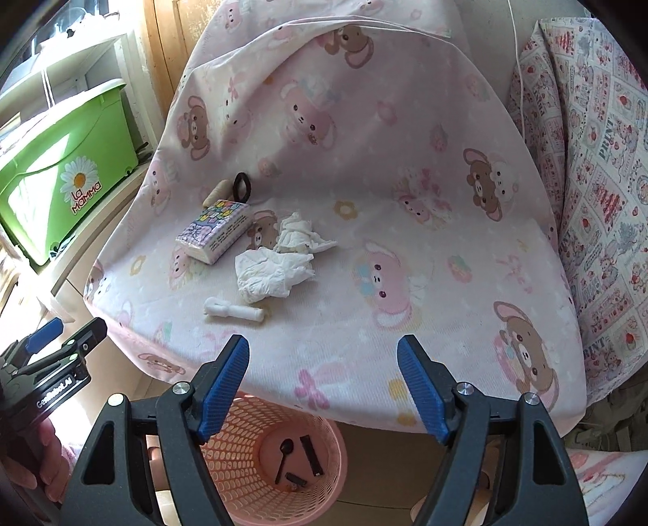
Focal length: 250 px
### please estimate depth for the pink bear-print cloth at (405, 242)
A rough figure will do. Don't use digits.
nine inches

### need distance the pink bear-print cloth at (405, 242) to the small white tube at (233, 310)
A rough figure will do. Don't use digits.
six inches

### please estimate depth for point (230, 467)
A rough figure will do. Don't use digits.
thirteen inches

